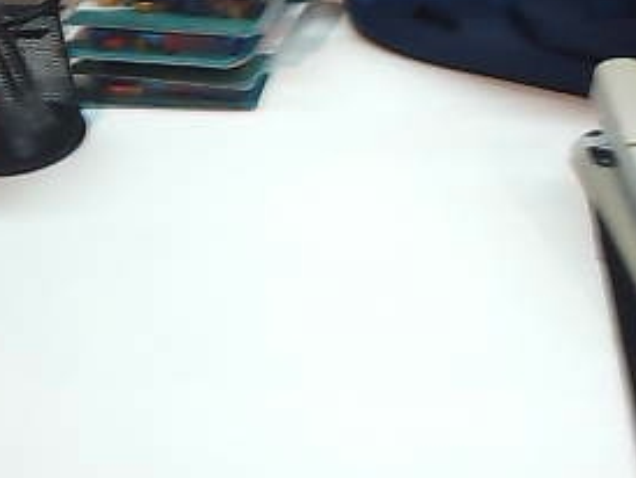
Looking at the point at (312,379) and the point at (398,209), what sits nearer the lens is the point at (312,379).
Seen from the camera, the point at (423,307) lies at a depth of 52cm.
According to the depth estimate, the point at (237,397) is 48cm from the camera.
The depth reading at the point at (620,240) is 53cm.
